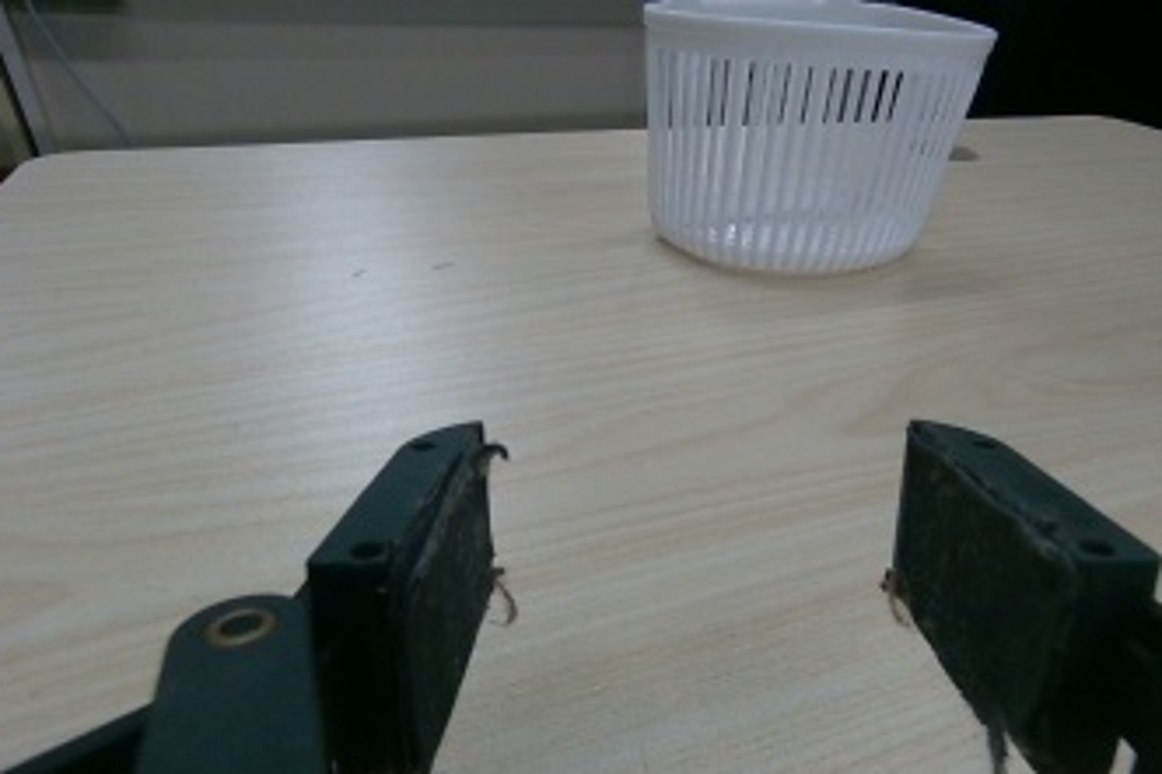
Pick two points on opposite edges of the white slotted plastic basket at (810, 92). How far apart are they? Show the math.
True span ≈ 12.2 cm
Opposite edges: (649, 136), (953, 136)
Apparent span = 953 − 649 = 304 px
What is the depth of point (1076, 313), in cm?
31.5
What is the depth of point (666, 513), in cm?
19.6
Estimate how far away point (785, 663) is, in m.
0.159
